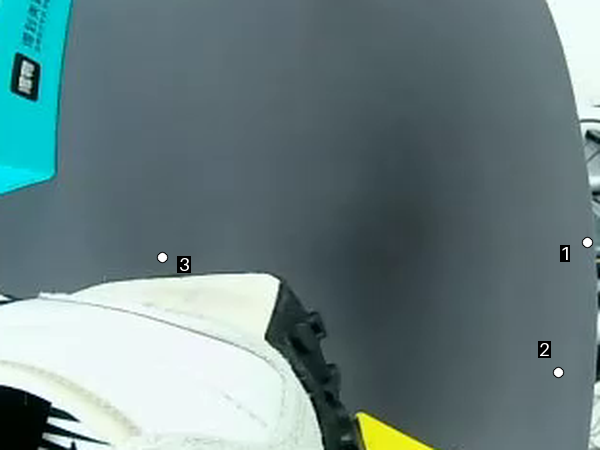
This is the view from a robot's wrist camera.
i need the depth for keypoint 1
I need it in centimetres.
41 cm

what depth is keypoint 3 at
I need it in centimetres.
46 cm

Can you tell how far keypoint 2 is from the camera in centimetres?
41 cm

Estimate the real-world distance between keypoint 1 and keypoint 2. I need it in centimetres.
17 cm

